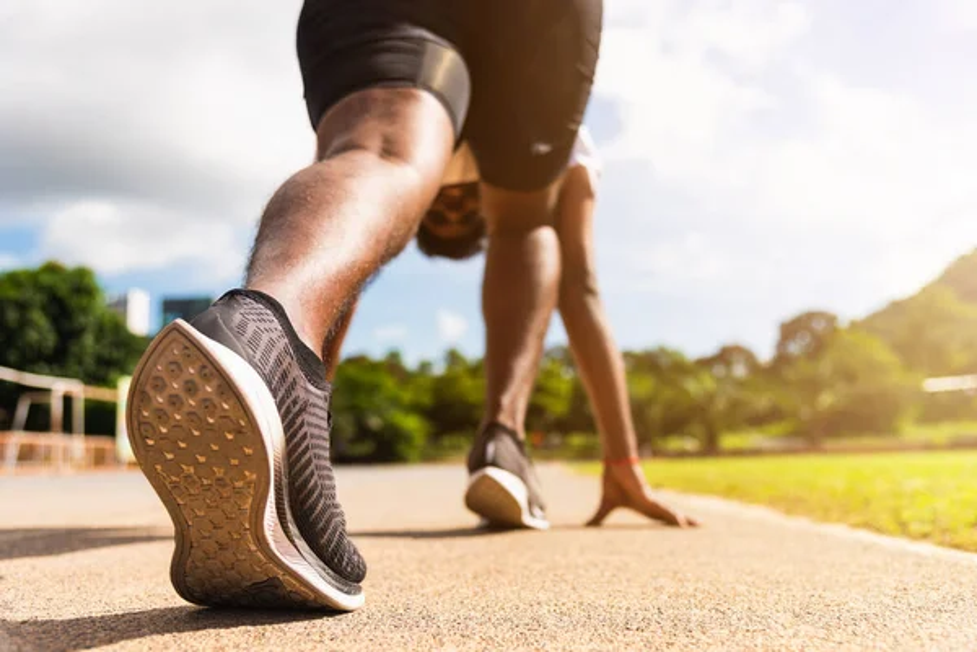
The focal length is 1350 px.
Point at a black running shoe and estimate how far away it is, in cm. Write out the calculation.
Location: (245, 460)
Edge pixels: (202, 317), (284, 603)
Apparent span = sqrt((284 - 202)**2 + (603 - 317)**2) = 298 px
Real span ~ 23.0 cm
Depth = focal length * real span / apparent span = 1350 * 23.0 / 298 = 104.2 cm
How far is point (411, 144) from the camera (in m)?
1.225
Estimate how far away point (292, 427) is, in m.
1.059
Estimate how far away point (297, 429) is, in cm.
106.2
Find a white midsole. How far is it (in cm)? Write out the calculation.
Location: (272, 447)
Edge pixels: (181, 320), (337, 607)
Apparent span = sqrt((337 - 181)**2 + (607 - 320)**2) = 327 px
Real span ~ 25.0 cm
Depth = focal length * real span / apparent span = 1350 * 25.0 / 327 = 103.2 cm
